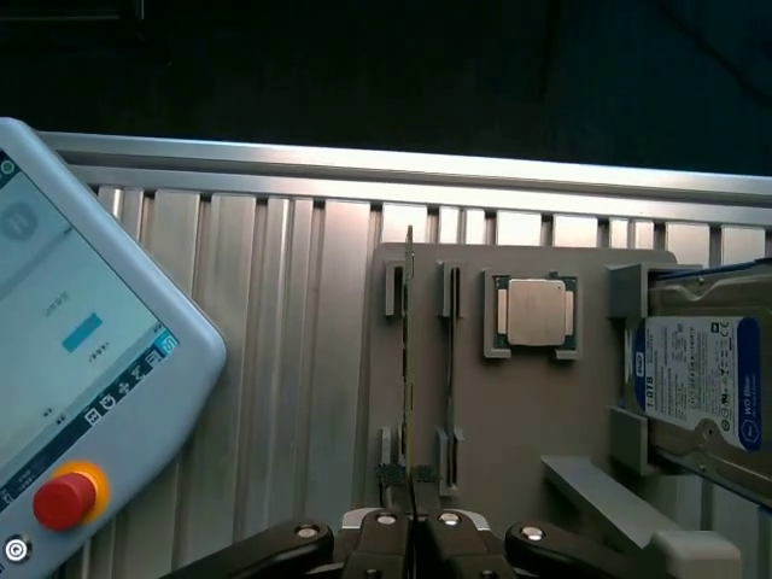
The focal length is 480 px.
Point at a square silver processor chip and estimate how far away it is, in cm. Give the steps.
Position in the image: (537, 302)
Edge pixels: (536, 279), (536, 345)
Apparent size = 345 - 279 = 66 px
Physical size ~ 4.3 cm
Distance from the camera = focal length * physical size / apparent size = 480 * 4.3 / 66 = 31.3 cm
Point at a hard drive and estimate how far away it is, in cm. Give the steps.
Position in the image: (701, 350)
Edge pixels: (698, 270), (698, 472)
Apparent size = 472 - 270 = 202 px
Physical size ~ 10.3 cm
Distance from the camera = focal length * physical size / apparent size = 480 * 10.3 / 202 = 24.5 cm
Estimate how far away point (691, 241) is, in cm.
33.2
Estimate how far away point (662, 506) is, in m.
0.315
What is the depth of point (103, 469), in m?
0.283
